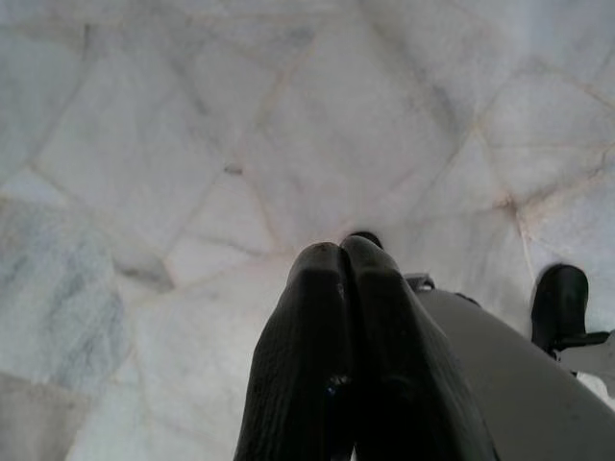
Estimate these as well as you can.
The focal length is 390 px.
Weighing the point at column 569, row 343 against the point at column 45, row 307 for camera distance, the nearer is the point at column 569, row 343.
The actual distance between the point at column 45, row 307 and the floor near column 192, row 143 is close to 41.4 cm.
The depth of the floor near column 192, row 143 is 70.0 cm.
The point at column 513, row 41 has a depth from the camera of 65.1 cm.
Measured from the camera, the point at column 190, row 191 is 70.1 cm away.
